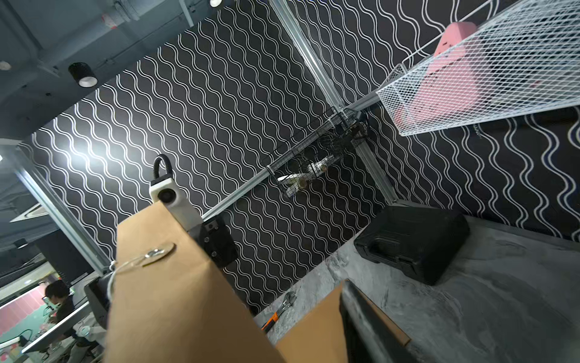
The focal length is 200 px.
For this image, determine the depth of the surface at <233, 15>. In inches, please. Approximately 30 inches
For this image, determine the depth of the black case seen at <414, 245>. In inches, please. Approximately 19 inches
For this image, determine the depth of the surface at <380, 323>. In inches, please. Approximately 3 inches
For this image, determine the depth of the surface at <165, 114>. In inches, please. Approximately 29 inches
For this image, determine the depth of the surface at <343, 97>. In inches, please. Approximately 31 inches
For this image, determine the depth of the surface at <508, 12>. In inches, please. Approximately 10 inches
